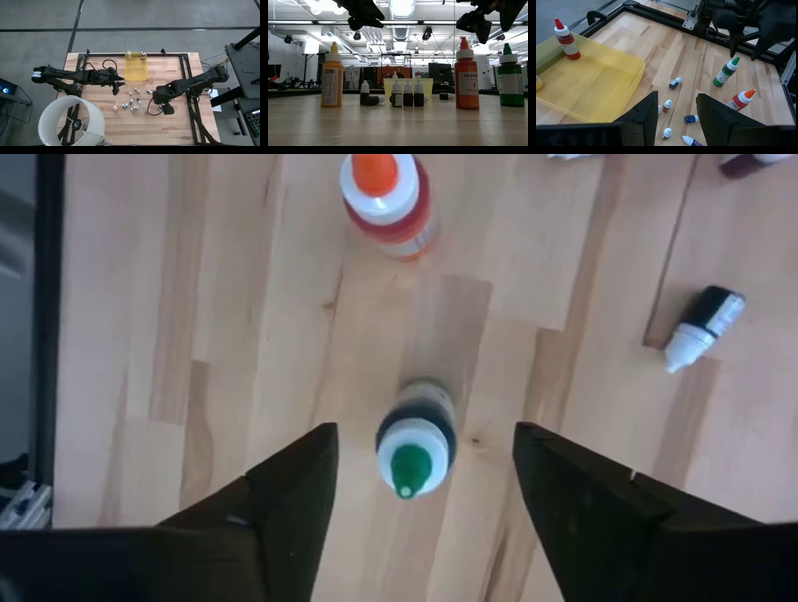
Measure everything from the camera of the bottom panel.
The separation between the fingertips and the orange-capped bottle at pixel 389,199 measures 86 millimetres.
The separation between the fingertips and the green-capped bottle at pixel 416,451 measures 41 millimetres.
